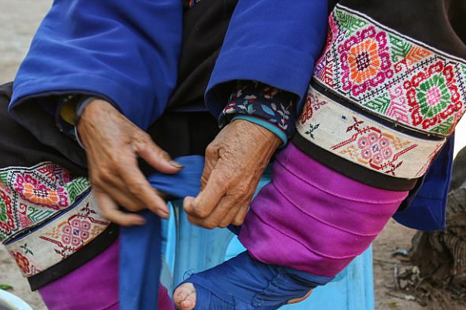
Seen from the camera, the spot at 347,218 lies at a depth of 1028 millimetres.
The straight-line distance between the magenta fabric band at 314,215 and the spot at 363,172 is 58 millimetres.
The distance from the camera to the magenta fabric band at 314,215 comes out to 1023 millimetres.
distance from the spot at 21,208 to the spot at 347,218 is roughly 327 millimetres
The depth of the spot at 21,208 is 1121 millimetres.
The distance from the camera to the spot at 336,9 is 1008 millimetres.
